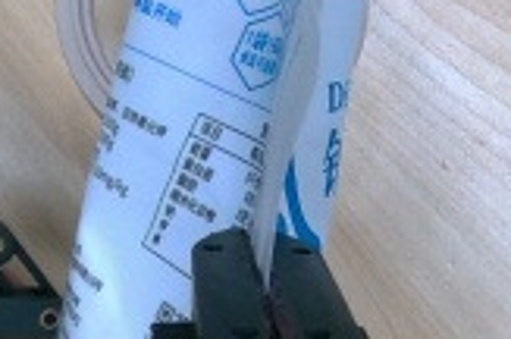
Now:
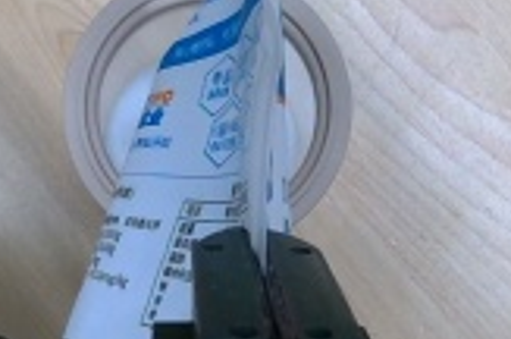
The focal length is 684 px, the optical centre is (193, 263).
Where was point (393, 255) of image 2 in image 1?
[415, 187]
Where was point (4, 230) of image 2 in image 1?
[3, 180]
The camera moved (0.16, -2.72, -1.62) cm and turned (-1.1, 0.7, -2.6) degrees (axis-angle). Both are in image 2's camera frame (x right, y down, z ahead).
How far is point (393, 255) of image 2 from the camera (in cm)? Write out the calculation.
Same point in image 1: (415, 187)
Lens distortion: small
Without the rotation = (415, 187) rotated by (1.1, -0.7, 2.6) degrees = (410, 184)
Parallax in y = 184 - 255 = -71 px
Pixels from centre = 184 - 263 = -79 px
Depth = (focal length × move down - pixels from centre × move ahead) / parallax = (684 × (-2.72) - (-79) × (-1.62)) / (-71) = (-1860.48 - 127.98) / (-71) = -1988.46 / (-71) = 28.0 cm
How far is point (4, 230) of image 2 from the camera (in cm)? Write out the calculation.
Same point in image 1: (3, 180)
Lens distortion: small
Without the rotation = (3, 180) rotated by (1.1, -0.7, 2.6) degrees = (-2, 158)
Parallax in y = 158 - 230 = -72 px
Pixels from centre = 158 - 263 = -105 px
Depth = (focal length × move down - pixels from centre × move ahead) / parallax = (684 × (-2.72) - (-105) × (-1.62)) / (-72) = (-1860.48 - 170.1) / (-72) = -2030.58 / (-72) = 28.2 cm
